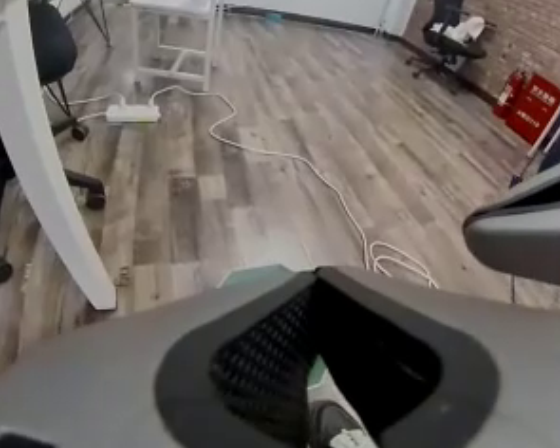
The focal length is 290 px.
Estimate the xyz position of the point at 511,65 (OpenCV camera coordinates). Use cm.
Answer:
(209.3, -128.2, 182.0)

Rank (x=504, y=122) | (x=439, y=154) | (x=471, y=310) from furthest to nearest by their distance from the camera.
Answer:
1. (x=504, y=122)
2. (x=439, y=154)
3. (x=471, y=310)

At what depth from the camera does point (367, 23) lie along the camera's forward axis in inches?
109.36

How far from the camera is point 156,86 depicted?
1288 mm

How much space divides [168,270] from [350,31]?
3.282 metres

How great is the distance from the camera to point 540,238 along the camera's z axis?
9.7cm

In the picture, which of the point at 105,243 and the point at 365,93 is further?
the point at 365,93

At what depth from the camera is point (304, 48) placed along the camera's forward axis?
205.7cm

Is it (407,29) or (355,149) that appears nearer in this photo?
(355,149)

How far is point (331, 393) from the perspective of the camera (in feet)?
2.110

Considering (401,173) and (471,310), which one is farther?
(401,173)

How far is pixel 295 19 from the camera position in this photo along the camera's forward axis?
2.579m

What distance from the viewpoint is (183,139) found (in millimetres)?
1096

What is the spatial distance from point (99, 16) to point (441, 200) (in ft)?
8.931

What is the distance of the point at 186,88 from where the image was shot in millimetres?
1334

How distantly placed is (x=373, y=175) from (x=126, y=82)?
1.295m

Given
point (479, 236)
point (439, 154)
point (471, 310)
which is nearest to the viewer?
point (471, 310)

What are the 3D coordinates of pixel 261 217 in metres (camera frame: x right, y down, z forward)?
(-0.061, -0.020, 0.955)

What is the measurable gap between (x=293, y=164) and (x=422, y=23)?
9.715ft

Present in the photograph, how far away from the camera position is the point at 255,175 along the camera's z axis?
3.491ft

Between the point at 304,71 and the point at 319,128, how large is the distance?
2.322 feet

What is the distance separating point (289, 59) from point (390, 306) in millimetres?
2110

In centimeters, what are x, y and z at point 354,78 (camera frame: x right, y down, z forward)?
(53.6, -103.1, 183.8)
